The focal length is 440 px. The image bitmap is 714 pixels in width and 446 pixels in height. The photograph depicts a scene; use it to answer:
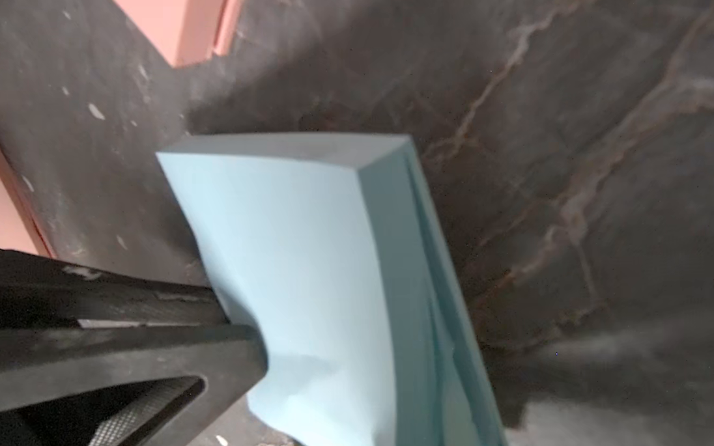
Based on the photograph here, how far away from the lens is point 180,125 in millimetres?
126

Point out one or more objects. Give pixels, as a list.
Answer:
- top page (309,272)

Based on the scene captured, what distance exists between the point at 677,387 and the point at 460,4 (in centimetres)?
7.3

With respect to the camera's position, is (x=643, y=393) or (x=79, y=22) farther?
(x=79, y=22)

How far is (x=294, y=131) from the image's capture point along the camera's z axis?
0.10 meters

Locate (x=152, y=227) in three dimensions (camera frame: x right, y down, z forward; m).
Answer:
(-0.069, 0.002, 0.160)

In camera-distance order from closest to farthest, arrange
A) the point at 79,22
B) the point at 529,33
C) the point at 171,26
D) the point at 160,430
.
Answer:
the point at 529,33, the point at 171,26, the point at 160,430, the point at 79,22

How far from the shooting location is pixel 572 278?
2.98 inches

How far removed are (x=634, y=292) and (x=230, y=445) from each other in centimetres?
19.4

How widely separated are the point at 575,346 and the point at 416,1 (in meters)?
0.07

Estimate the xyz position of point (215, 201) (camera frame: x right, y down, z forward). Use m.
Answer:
(-0.032, -0.004, 0.105)

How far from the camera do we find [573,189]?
0.07m

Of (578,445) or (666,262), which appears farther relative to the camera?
(578,445)

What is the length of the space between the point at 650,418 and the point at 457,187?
5.6cm

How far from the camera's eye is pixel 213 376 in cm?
11.2

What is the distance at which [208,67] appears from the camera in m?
0.11

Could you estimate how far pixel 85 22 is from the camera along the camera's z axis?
13.1 cm

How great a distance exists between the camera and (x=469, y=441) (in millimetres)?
91
